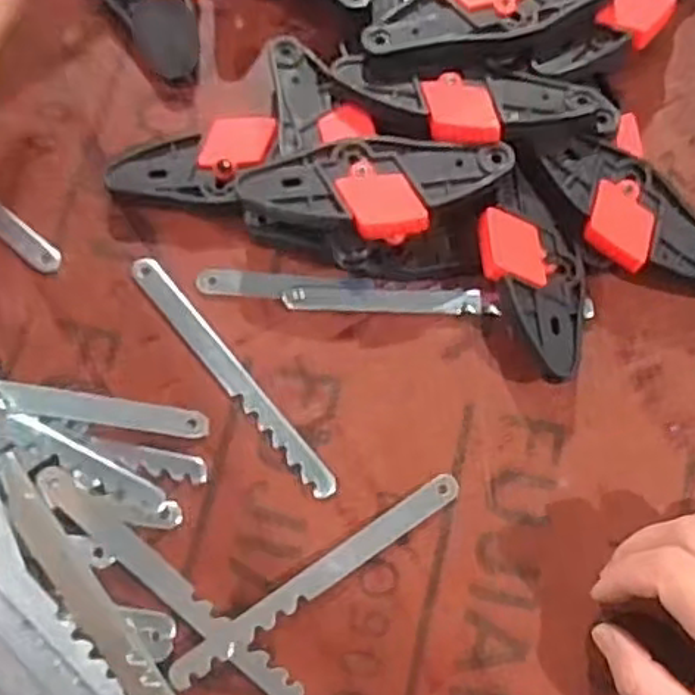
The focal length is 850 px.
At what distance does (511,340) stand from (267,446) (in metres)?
0.126

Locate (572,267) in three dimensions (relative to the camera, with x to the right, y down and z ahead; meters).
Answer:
(0.108, -0.037, 0.403)

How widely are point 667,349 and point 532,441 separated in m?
0.082

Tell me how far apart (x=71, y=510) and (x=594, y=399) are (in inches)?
9.53

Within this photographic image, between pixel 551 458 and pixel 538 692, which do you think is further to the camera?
pixel 551 458

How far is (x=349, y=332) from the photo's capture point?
16.40 inches

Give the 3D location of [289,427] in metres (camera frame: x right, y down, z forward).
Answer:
(-0.025, 0.039, 0.401)

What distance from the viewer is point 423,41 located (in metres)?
0.424

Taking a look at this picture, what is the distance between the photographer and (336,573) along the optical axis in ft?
1.224

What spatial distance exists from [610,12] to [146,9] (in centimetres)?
23.8

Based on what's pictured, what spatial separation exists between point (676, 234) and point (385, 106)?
0.152 metres

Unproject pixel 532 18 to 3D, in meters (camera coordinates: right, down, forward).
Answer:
(0.091, -0.156, 0.422)

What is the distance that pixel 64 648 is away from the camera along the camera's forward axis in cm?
35.9

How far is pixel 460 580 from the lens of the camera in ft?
1.221

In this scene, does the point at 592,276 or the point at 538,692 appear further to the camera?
the point at 592,276

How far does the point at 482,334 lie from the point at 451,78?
0.403 feet

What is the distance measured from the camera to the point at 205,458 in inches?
15.66

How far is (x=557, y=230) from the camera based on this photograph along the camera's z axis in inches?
16.10

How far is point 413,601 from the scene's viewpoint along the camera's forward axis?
1.213 ft

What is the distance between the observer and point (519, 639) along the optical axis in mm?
359
